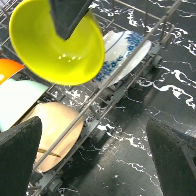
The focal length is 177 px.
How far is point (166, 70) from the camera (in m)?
0.401
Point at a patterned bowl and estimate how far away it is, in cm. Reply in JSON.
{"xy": [123, 53], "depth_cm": 25.8}
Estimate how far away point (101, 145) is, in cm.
36.5
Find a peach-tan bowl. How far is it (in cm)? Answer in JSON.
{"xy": [57, 130], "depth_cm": 24.5}
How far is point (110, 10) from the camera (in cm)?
50.2
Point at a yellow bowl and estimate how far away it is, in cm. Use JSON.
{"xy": [49, 53], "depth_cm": 24.3}
